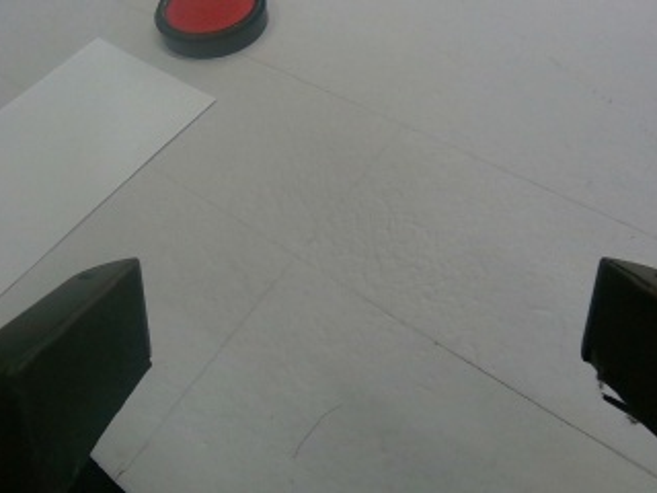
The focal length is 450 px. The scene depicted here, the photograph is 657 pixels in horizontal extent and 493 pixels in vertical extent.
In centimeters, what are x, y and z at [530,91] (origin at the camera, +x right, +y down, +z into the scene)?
(10.7, -8.2, 23.7)

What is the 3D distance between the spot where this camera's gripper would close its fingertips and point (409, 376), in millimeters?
74

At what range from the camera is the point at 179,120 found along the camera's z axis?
24.1 centimetres

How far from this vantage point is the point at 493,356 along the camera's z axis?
0.558ft

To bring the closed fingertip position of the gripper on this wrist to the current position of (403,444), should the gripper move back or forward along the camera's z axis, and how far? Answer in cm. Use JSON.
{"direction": "forward", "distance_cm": 4.5}

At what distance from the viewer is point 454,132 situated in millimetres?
226

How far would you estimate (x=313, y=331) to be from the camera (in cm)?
17.9

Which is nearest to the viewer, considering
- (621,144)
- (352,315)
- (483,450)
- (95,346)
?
(95,346)

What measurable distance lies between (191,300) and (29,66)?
0.203 meters

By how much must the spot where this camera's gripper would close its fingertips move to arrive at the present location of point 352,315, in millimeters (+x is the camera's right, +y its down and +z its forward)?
(2, 22, 69)

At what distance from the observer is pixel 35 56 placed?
277 millimetres

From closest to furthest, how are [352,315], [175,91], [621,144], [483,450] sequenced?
1. [483,450]
2. [352,315]
3. [621,144]
4. [175,91]

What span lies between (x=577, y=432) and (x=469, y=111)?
155 mm

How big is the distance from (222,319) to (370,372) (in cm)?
6.4

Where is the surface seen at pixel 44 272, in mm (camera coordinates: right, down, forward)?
(-129, 12, 200)

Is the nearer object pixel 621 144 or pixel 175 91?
pixel 621 144

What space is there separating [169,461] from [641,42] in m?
0.315

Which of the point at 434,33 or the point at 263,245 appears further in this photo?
the point at 434,33

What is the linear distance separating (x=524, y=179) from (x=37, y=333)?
7.99 inches

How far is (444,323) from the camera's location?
6.99 inches

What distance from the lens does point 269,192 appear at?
0.214 metres

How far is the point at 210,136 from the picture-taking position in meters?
0.234

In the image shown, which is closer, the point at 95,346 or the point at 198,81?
the point at 95,346

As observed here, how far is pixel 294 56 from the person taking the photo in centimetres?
26.2

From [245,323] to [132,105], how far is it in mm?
150

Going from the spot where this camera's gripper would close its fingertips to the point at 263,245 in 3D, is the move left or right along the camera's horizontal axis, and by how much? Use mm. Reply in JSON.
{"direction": "left", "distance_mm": 37}

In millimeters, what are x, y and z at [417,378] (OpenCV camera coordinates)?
(33, 50, 168)
